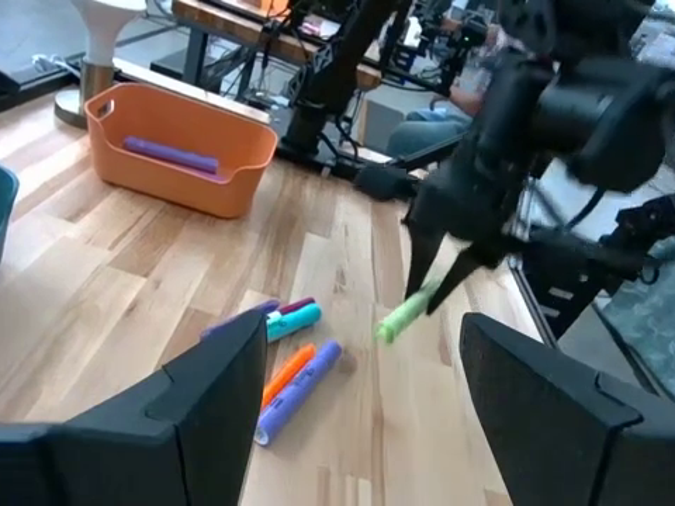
Reading the image line by line, starting at the top like a page of text, which of the blue marker @ <286, 323> or the purple marker @ <286, 405> comes earlier?
the blue marker
Which vertical edge of the frame is the closest one to the smooth orange bin @ <153, 114>, right or left?
left
In a NumPy image array indexed as img[row, col] with row 0 at the top, is the row index of the purple marker @ <286, 405> smaller than that of the blue marker @ <286, 323>?
no
